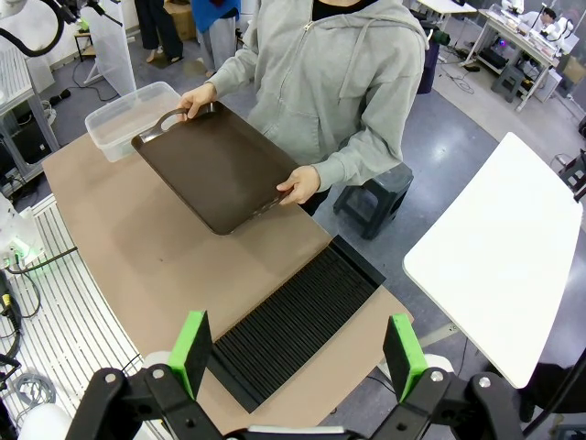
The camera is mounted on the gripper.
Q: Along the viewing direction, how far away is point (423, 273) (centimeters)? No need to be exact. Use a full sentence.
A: In this image, the depth of point (423, 273) is roughly 91 cm.
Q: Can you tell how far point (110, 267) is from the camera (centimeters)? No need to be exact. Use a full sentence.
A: From the viewpoint of this photo, point (110, 267) is 79 cm away.
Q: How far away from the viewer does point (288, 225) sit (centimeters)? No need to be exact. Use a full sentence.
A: Relative to the camera, point (288, 225) sits at a depth of 93 cm.
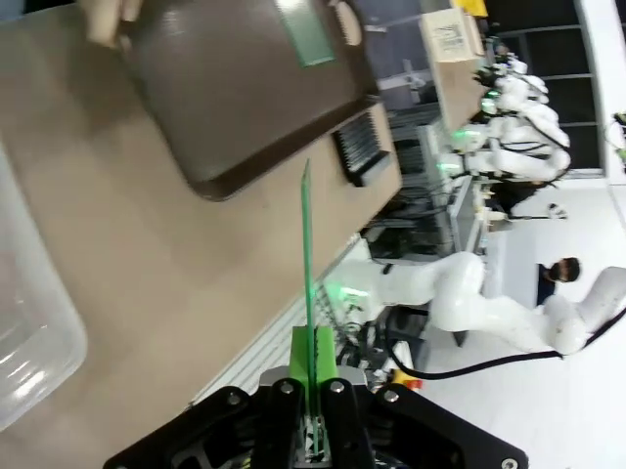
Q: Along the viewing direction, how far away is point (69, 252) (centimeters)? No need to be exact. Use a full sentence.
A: In this image, the depth of point (69, 252) is roughly 35 cm.
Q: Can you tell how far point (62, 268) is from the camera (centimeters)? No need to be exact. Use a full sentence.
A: From the viewpoint of this photo, point (62, 268) is 34 cm away.
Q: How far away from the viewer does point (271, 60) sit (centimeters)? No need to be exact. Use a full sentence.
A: Relative to the camera, point (271, 60) sits at a depth of 39 cm.
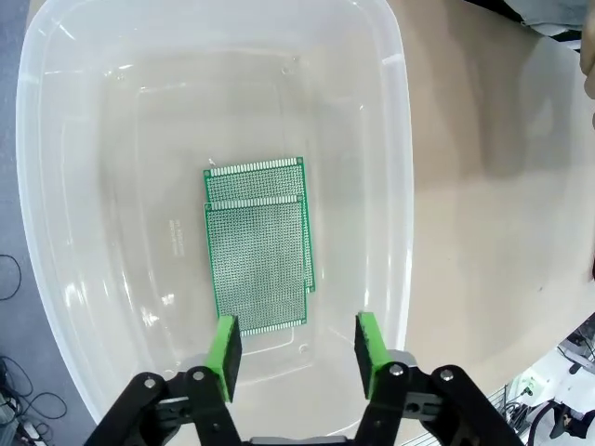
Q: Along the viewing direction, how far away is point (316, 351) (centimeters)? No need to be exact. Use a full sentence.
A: In this image, the depth of point (316, 351) is roughly 31 cm.
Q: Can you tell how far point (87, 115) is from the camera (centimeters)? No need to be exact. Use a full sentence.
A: From the viewpoint of this photo, point (87, 115) is 20 cm away.
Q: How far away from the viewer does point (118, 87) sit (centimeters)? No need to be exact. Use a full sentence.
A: Relative to the camera, point (118, 87) sits at a depth of 21 cm.
